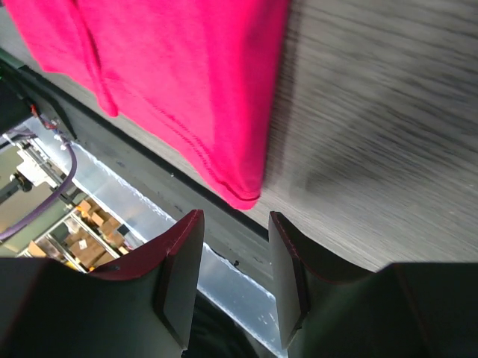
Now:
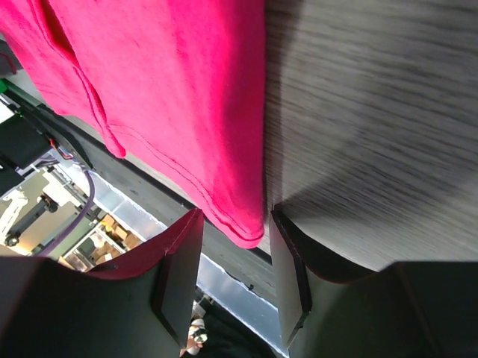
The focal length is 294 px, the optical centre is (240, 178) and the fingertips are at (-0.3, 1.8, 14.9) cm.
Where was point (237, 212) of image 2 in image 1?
[238, 168]
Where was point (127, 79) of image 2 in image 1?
[130, 20]
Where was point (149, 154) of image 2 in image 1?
[144, 112]
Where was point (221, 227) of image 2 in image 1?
[217, 186]
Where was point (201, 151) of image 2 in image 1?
[205, 102]
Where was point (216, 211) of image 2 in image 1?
[213, 170]
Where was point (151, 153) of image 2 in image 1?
[147, 110]
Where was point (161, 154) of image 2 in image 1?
[158, 111]
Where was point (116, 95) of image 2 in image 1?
[115, 42]
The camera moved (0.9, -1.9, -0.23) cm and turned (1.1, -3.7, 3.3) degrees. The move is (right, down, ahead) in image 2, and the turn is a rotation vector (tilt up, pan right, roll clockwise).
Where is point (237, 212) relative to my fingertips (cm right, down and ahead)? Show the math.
Match in image 1: (238, 168)
Lens distortion: small
Corrected for the turn = (238, 168) rotated by (-1.1, 3.7, -3.3) degrees = (257, 173)
Parallax in y = 173 - 212 = -39 px
Pixels from centre = 173 - 178 = -5 px
Depth = (focal length * move down - pixels from centre * move ahead) / parallax = (294 * (-1.9) - (-5) * (-0.23)) / (-39) = (-558.6 - 1.15) / (-39) = -559.75 / (-39) = 14.4 cm
Right of the camera = (x - centre x) * depth / focal length = (237 - 240) * 14.4 / 294 = -0.1 cm
Down from the camera = (y - centre y) * depth / focal length = (212 - 178) * 14.4 / 294 = 1.7 cm
Offset = (right, down, depth) - fingertips = (-0.1, 1.7, 14.4) - (-0.3, 1.8, 14.9) = (0.2, -0.1, -0.5) cm
Between the fingers? yes
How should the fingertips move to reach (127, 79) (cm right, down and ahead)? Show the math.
Match in image 1: (130, 20)
Lens distortion: small
Corrected for the turn = (130, 20) rotated by (-1.1, 3.7, -3.3) degrees = (144, 36)
Parallax in y = 36 - 79 = -43 px
Pixels from centre = 36 - 178 = -142 px
Depth = (focal length * move down - pixels from centre * move ahead) / parallax = (294 * (-1.9) - (-142) * (-0.23)) / (-43) = (-558.6 - 32.66) / (-43) = -591.26 / (-43) = 13.8 cm
Right of the camera = (x - centre x) * depth / focal length = (127 - 240) * 13.8 / 294 = -5.3 cm
Down from the camera = (y - centre y) * depth / focal length = (79 - 178) * 13.8 / 294 = -4.6 cm
Offset = (right, down, depth) - fingertips = (-5.3, -4.6, 13.8) - (-0.3, 1.8, 14.9) = (-5.0, -6.4, -1.1) cm
Between the fingers? no
